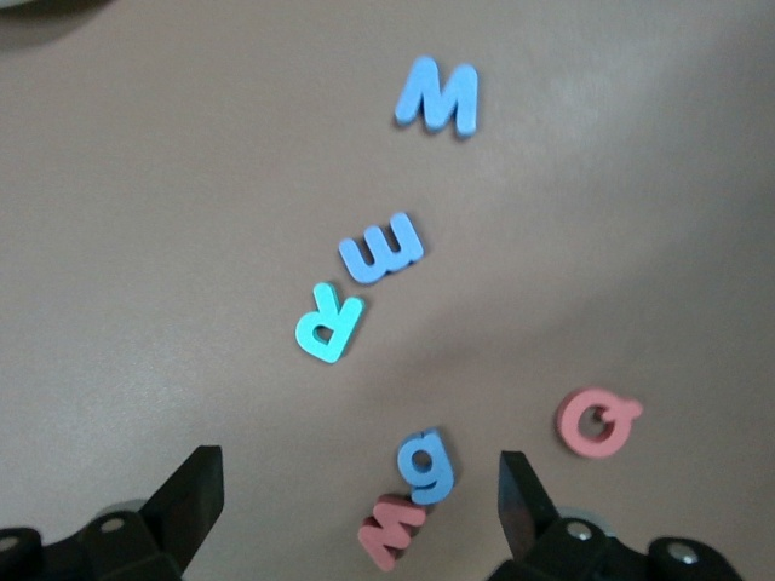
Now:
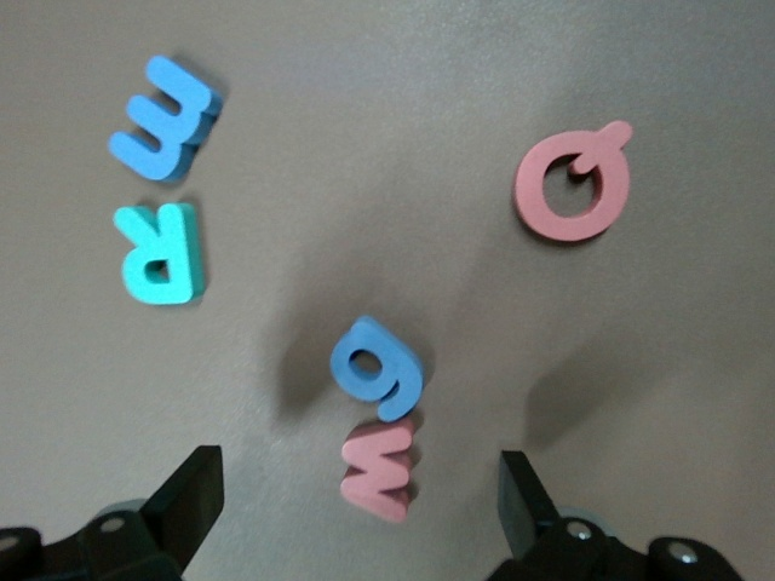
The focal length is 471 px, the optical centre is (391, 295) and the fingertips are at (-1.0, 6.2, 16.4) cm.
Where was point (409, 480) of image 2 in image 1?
[407, 546]
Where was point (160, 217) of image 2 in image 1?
[345, 303]
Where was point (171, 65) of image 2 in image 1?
[407, 221]
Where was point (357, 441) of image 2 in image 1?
[388, 506]
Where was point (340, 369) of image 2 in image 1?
[406, 456]
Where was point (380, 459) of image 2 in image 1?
[397, 524]
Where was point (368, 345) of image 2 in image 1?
[430, 450]
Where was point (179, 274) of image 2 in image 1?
[336, 343]
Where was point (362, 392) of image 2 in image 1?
[410, 477]
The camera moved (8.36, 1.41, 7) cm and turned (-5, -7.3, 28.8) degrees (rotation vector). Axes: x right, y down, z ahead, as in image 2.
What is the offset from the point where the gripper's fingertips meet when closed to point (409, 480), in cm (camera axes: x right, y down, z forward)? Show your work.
Same point in image 1: (407, 546)
Lens distortion: small
Without the rotation = (407, 546) rotated by (5, 7.3, -28.8) degrees = (572, 451)
Shift in x = 572 - 409 = 163 px
Pixels from centre = 572 - 391 = 181 px
Depth = (focal length * move right - pixels from centre * move ahead) / shift = (471 * 8.36 - 181 * 7) / 163 = (3937.56 - 1267) / 163 = 2670.56 / 163 = 16.4 cm
Right of the camera = (x - centre x) * depth / focal length = (409 - 391) * 16.4 / 471 = 0.6 cm
Down from the camera = (y - centre y) * depth / focal length = (480 - 295) * 16.4 / 471 = 6.4 cm
From the fingertips = (right, down, depth) - fingertips = (0.6, 6.4, 16.4) - (-1.0, 6.2, 16.4) = (1.6, 0.2, 0.0) cm
Would closing now pinch that exact spot? yes
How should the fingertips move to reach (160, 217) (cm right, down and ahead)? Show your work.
Same point in image 1: (345, 303)
Lens distortion: small
Without the rotation = (345, 303) rotated by (5, 7.3, -28.8) degrees = (402, 270)
Shift in x = 402 - 160 = 242 px
Pixels from centre = 402 - 391 = 11 px
Depth = (focal length * move right - pixels from centre * move ahead) / shift = (471 * 8.36 - 11 * 7) / 242 = (3937.56 - 77) / 242 = 3860.56 / 242 = 16.0 cm
Right of the camera = (x - centre x) * depth / focal length = (160 - 391) * 16.0 / 471 = -7.8 cm
Down from the camera = (y - centre y) * depth / focal length = (217 - 295) * 16.0 / 471 = -2.6 cm
From the fingertips = (right, down, depth) - fingertips = (-7.8, -2.6, 16.0) - (-1.0, 6.2, 16.4) = (-6.8, -8.8, -0.4) cm
Would closing now pinch that exact spot? no
